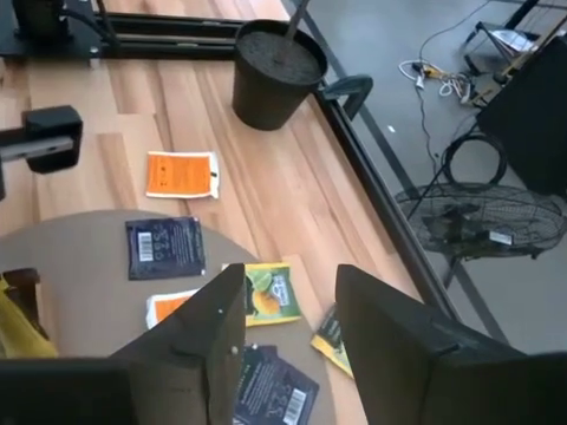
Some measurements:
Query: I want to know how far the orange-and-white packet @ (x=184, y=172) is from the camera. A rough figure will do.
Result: ~44 centimeters
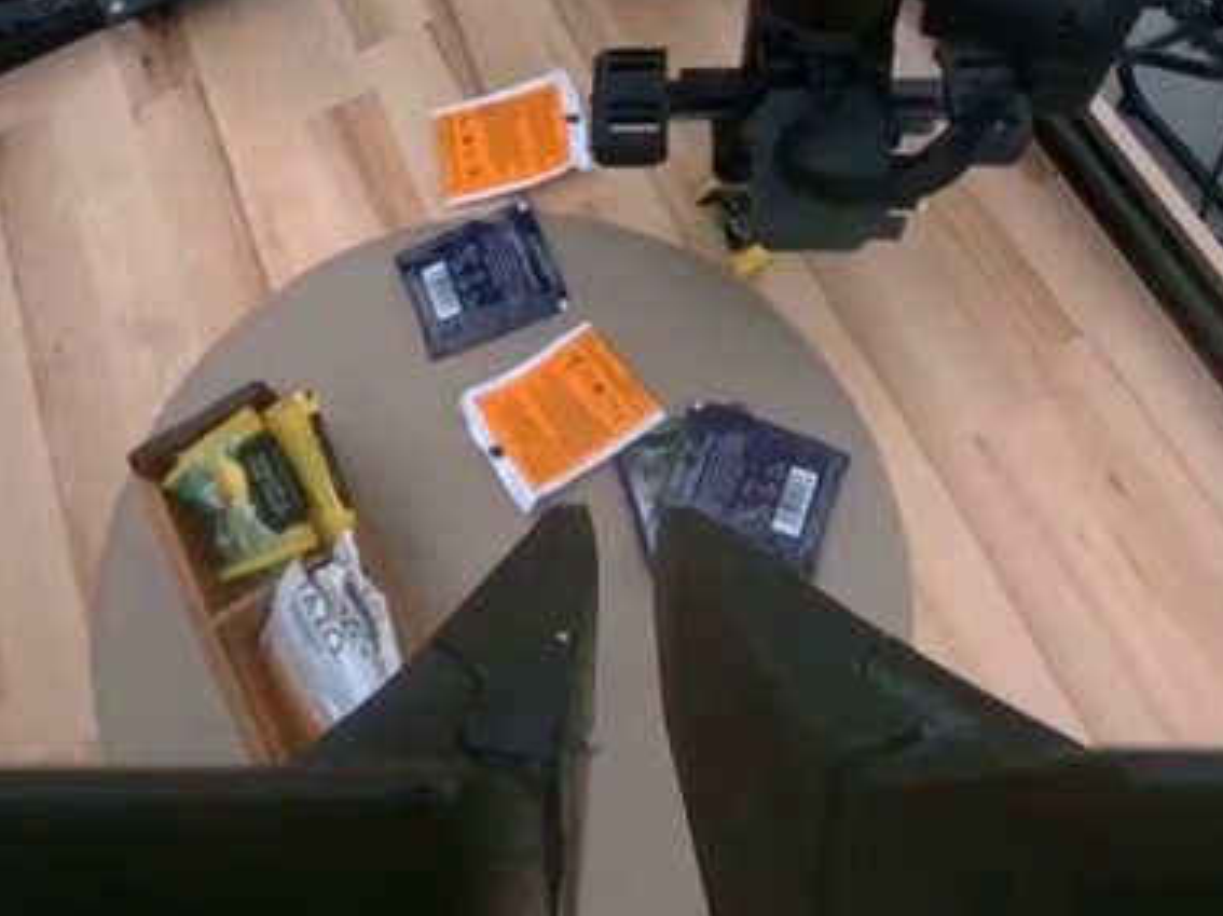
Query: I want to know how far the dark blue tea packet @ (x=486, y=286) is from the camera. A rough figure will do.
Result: ~53 centimeters
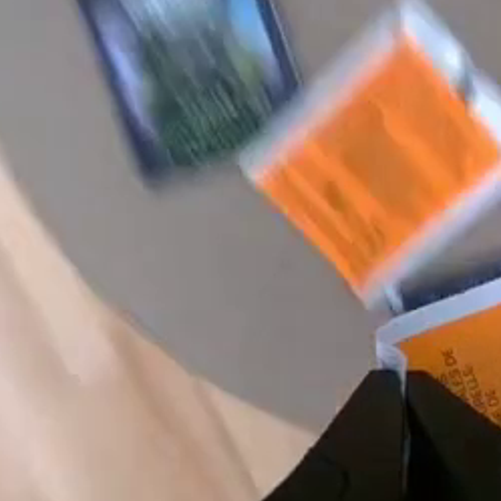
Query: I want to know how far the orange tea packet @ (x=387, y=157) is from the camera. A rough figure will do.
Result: ~22 centimeters
